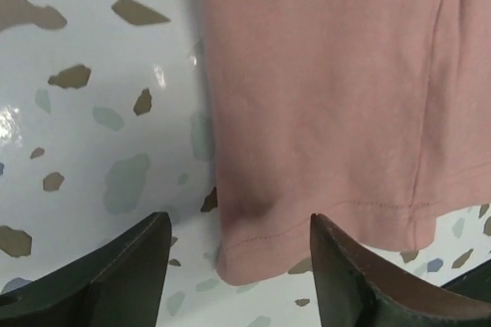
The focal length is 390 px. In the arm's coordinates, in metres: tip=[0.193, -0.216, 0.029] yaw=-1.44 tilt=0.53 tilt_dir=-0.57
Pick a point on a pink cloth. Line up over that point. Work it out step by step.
Pink cloth: pixel (389, 50)
Going straight down, the gripper lands at: (225, 197)
Gap right in the image ≈ 0.075 m
Gap up in the image ≈ 0.057 m
Image right, in the arm's axes = (cos(yaw), sin(yaw)) = (cos(-1.44), sin(-1.44)) = (0.130, -0.991)
Image up, in the arm's axes = (-sin(yaw), cos(yaw)) = (0.991, 0.130)
Move = gap right × image right + gap up × image up = 0.075 × (0.130, -0.991) + 0.057 × (0.991, 0.130) = (0.066, -0.067) m
New position = tip + move = (0.193, -0.216) + (0.066, -0.067) = (0.259, -0.283) m
Length of the move = √(0.066² + (-0.067)²) = 0.094 m
Lined up before moving (within 0.02 m)? 0.094 ≥ 0.02, so no
